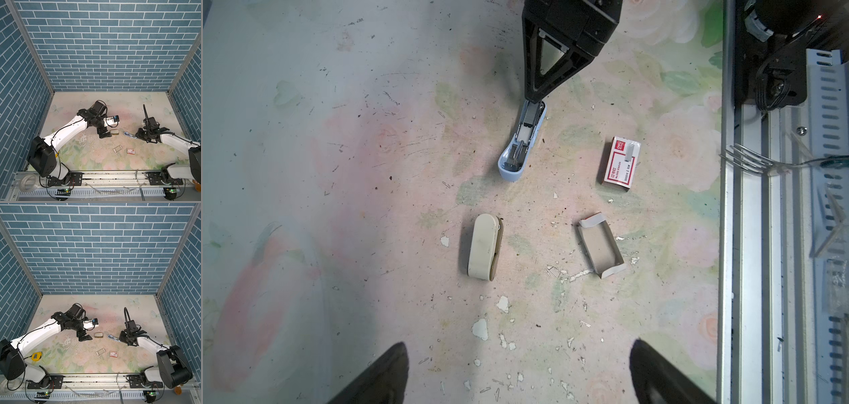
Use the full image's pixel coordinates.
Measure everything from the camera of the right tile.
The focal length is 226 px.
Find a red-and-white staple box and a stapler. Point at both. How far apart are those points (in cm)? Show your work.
Red-and-white staple box: pixel (620, 164), depth: about 25.1 cm
Stapler: pixel (517, 154), depth: about 25.4 cm
Offset in the image plane: about 11.5 cm
Depth offset = 25.4 - 25.1 = 0.3 cm
Straight-line distance = sqrt(offset in the image plane^2 + depth offset^2) = sqrt(11.5^2 + 0.3^2) = 11.5 cm
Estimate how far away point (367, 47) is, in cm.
30.3
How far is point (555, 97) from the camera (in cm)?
27.9
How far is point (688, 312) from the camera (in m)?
0.241
